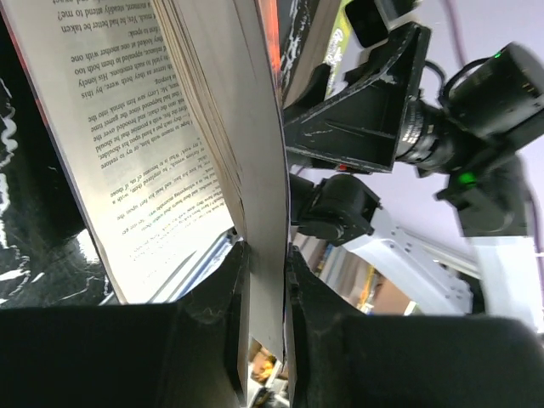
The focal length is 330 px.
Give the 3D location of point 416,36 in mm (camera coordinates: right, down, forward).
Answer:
(96, -114, 220)

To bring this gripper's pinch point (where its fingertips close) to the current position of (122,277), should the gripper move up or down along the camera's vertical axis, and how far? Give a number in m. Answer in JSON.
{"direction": "down", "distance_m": 0.033}

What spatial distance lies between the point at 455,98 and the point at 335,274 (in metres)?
0.57

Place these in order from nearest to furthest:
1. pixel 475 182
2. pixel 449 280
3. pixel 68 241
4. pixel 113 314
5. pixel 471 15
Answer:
pixel 113 314 → pixel 68 241 → pixel 475 182 → pixel 449 280 → pixel 471 15

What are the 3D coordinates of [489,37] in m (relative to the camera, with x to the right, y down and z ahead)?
(0.335, -0.263, 0.508)

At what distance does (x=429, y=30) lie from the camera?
0.725ft

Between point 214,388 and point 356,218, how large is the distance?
36.3 centimetres

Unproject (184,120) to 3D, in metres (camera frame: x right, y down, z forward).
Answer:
(-0.063, -0.061, 0.234)

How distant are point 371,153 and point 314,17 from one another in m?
0.25

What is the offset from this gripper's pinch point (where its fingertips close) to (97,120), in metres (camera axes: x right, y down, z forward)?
(-0.090, -0.065, 0.022)

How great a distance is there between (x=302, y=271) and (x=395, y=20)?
25.7 centimetres

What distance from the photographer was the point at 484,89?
26.0 centimetres

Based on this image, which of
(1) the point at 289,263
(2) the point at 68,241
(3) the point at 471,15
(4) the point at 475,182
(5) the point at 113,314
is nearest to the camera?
(5) the point at 113,314

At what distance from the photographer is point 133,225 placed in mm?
232

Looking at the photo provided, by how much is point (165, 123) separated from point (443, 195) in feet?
0.88

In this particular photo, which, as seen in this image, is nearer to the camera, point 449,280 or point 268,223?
point 268,223

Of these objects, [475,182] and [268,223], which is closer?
[268,223]

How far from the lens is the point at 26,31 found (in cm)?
12.2

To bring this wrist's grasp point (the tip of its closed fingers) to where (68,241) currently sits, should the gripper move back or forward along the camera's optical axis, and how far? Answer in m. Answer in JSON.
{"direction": "forward", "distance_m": 0.032}

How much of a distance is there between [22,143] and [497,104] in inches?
12.22

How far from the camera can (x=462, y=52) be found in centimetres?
52.8

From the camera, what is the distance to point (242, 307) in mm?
95

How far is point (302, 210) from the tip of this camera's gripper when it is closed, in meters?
0.29

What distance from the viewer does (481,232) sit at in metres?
0.33

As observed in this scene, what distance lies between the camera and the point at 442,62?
556mm

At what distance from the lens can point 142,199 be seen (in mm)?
231

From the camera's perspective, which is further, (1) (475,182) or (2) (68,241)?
(1) (475,182)
